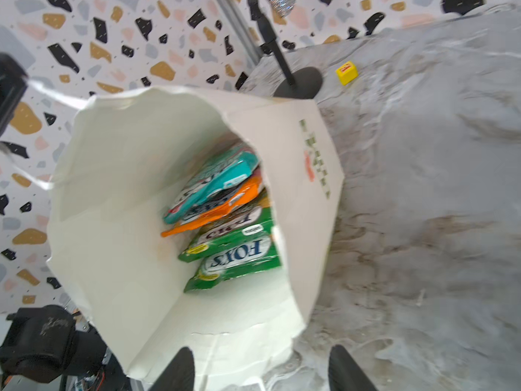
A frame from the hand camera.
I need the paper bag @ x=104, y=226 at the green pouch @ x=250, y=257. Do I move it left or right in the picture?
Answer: right
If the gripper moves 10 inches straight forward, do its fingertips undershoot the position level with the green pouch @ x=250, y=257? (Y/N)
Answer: N
